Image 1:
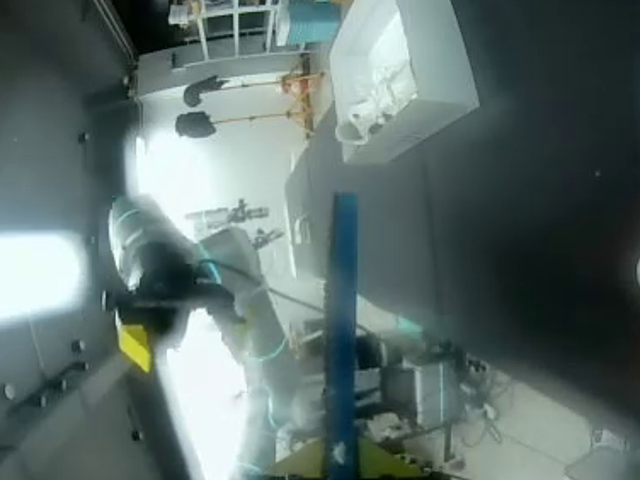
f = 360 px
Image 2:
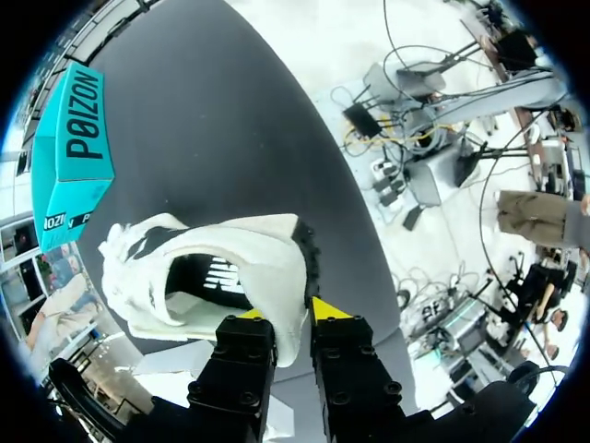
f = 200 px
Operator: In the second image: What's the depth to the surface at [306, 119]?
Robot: It's roughly 27 cm from the lens.
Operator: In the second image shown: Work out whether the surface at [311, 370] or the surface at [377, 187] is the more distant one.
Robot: That would be the surface at [377, 187].
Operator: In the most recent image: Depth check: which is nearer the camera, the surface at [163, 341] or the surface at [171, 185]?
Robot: The surface at [171, 185] is in front.
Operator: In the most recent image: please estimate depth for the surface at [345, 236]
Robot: I'd estimate 30 cm.
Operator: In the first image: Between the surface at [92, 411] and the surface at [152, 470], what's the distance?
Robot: They're about 164 cm apart.
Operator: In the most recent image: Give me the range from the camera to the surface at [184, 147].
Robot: I'd estimate 27 cm.
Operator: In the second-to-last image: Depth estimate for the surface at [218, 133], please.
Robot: Approximately 463 cm.
